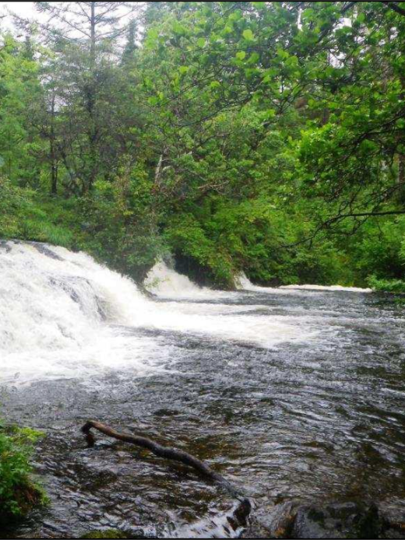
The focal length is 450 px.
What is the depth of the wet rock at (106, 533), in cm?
316.0
